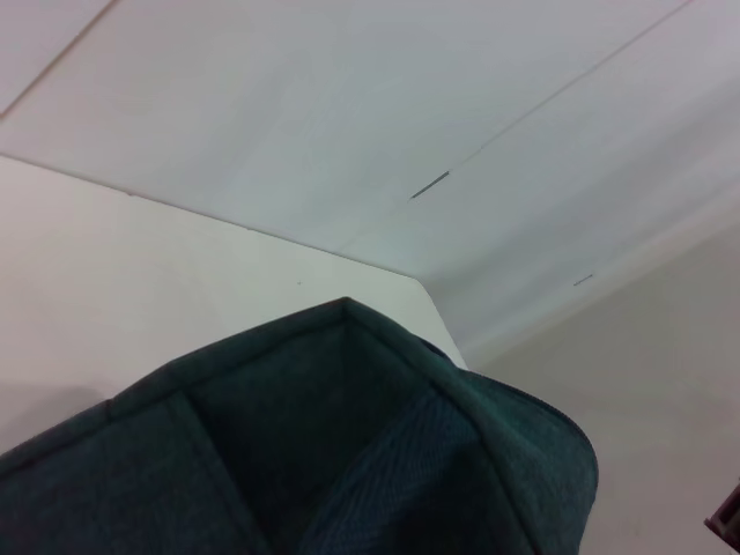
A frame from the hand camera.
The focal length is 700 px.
Prompt: In the actual world, point x=285, y=296 is how far from point x=615, y=354? Round it. Tell me briefly.
Response: Best guess: 1.21 m.

Prompt: In the actual world, point x=628, y=522 is how far from point x=304, y=226? Round it. Tell me briefly.
Response: Best guess: 1.28 m.

Prompt: In the actual world, point x=467, y=167 is how far from point x=670, y=340? Round it. Tell me briefly.
Response: Best guess: 1.09 m.

Prompt: Point x=285, y=296 is how far from the camera? Round it. Tell me briefly.
Response: It's 0.59 m away.

Prompt: I need to know which is nearer the camera, point x=628, y=522 or point x=467, y=167. Tell me briefly.
Response: It's point x=467, y=167.

Prompt: Is point x=304, y=226 further away from the camera than point x=120, y=337? (yes/no)
Response: Yes.

Prompt: Range to point x=670, y=340? Round it. Tell me briefly.
Response: That's 1.56 m.

Prompt: What's the distance to point x=615, y=354 from the camera position? Round it. Tell me briefly.
Response: It's 1.60 m away.

